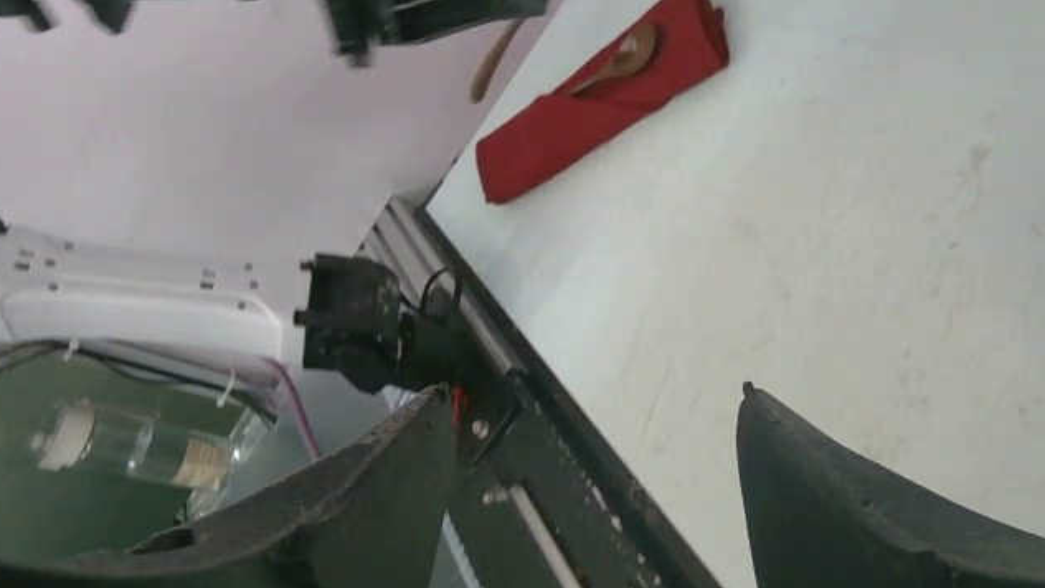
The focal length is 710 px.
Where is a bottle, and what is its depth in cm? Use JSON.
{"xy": [98, 438], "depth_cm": 78.4}
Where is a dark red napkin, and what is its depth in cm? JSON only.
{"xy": [563, 126], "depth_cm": 61.8}
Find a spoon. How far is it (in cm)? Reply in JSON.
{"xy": [633, 58], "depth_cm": 57.2}
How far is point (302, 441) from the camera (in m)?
0.789
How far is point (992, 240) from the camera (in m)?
0.356
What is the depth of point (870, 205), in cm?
41.1
